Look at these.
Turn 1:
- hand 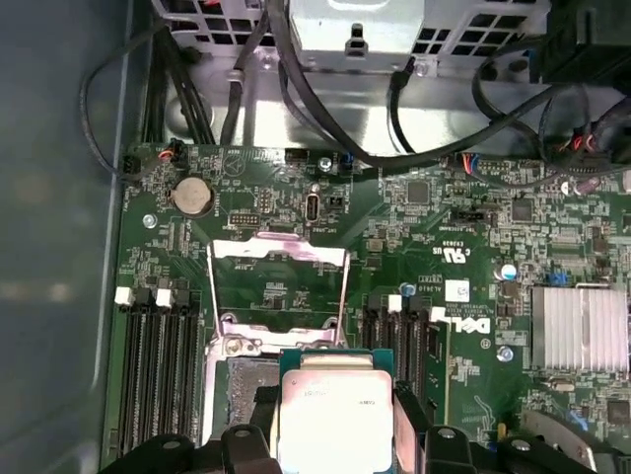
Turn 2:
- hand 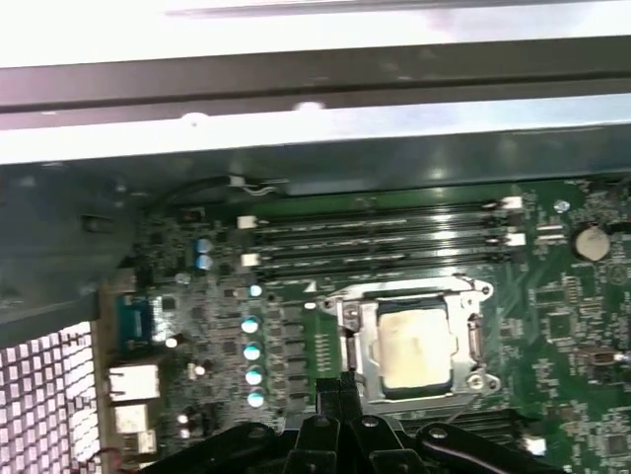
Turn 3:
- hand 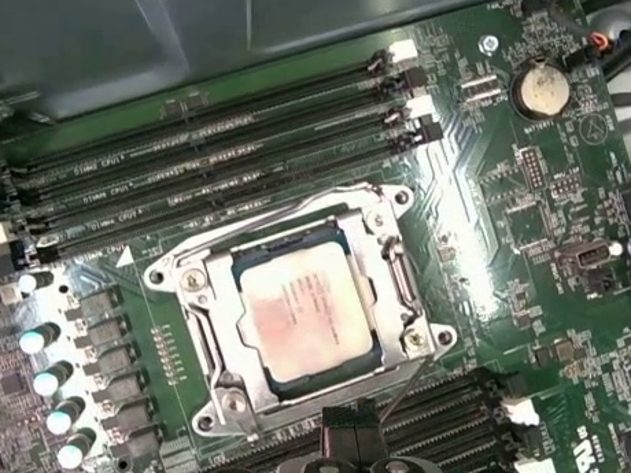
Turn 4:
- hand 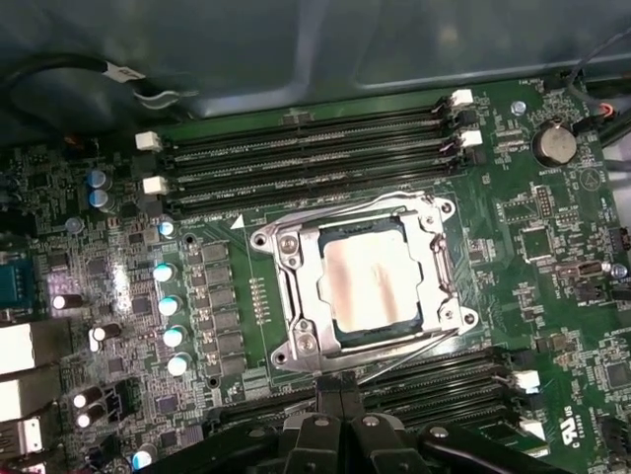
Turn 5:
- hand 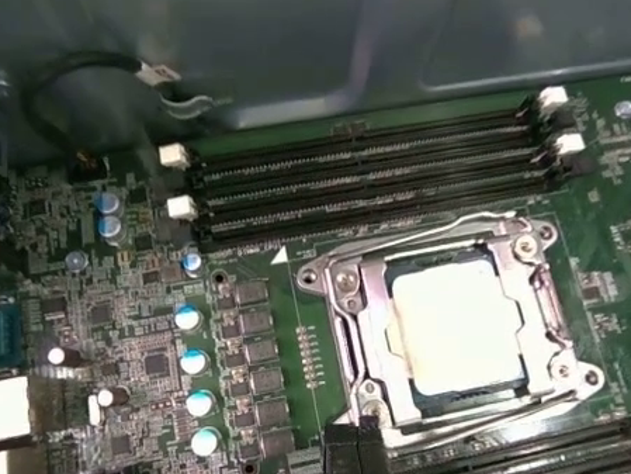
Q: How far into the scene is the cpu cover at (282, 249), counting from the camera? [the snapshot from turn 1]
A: About 8.4 in.
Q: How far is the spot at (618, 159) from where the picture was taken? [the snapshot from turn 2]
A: About 7.7 in.
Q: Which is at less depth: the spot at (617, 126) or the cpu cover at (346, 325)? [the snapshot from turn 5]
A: The cpu cover at (346, 325).
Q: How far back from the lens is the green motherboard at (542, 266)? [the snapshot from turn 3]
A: About 8.4 in.
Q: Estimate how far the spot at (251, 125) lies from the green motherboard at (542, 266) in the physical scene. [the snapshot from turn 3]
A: About 4.9 in.
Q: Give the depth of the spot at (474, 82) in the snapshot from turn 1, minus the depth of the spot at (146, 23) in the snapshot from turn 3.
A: 2.6 in.
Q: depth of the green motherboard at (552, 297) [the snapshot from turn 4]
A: About 7.9 in.
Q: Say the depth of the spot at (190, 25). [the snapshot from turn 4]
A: About 5.1 in.
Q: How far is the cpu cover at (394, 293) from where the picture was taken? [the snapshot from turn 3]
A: About 7.9 in.
